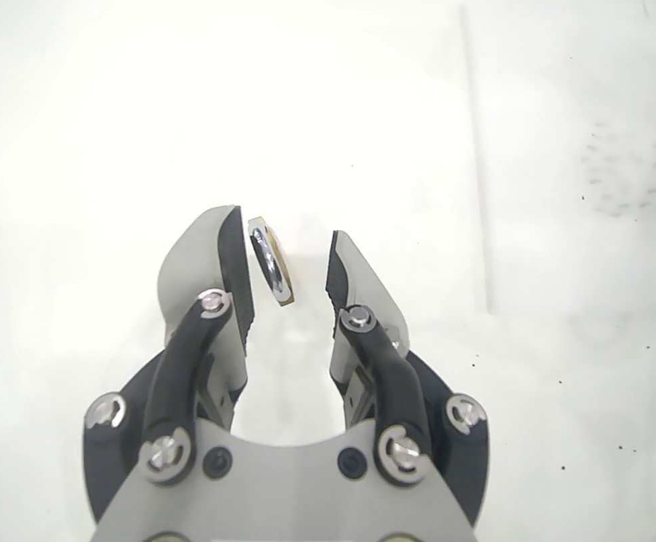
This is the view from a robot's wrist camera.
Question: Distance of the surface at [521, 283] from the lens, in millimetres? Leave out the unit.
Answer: 199

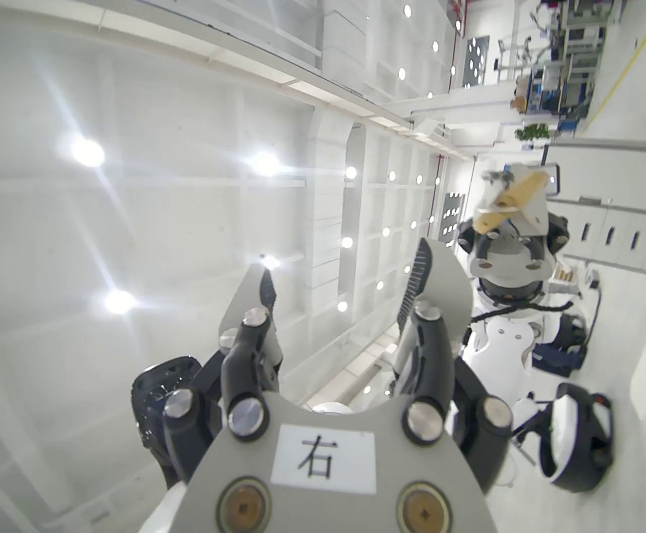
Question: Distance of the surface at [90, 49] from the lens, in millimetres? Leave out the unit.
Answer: 3206

